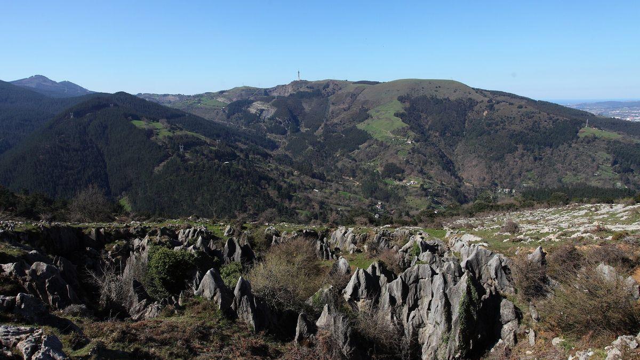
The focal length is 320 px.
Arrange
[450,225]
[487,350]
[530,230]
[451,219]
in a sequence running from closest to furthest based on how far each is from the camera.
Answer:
[487,350] < [530,230] < [450,225] < [451,219]

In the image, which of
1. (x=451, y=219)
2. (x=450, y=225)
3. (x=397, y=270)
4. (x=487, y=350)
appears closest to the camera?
(x=487, y=350)

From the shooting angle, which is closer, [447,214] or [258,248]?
[258,248]

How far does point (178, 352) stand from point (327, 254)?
19.7 metres

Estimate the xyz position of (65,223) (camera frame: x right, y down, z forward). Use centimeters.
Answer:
(-2927, 504, 3631)

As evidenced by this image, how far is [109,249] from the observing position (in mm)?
30359

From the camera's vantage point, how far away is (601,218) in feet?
106

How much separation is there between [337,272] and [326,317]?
789 cm

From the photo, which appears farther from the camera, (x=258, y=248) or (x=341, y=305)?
(x=258, y=248)

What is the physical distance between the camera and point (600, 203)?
47406mm

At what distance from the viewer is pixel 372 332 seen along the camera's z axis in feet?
57.9

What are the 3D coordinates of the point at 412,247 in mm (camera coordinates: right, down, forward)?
(8420, 6115, 28688)

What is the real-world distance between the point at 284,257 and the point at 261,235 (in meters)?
8.05

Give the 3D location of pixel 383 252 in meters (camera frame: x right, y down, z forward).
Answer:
(5.96, 6.73, 29.47)

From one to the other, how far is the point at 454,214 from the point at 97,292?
204 ft

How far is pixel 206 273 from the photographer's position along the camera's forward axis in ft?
60.8

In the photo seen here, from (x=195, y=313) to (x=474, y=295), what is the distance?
623 inches

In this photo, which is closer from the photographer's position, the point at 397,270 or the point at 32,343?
the point at 32,343

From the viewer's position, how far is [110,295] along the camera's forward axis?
724 inches

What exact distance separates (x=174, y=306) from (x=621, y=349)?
20.5 metres

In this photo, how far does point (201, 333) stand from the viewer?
15109 millimetres

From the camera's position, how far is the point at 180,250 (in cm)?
2430

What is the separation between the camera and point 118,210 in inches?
2398
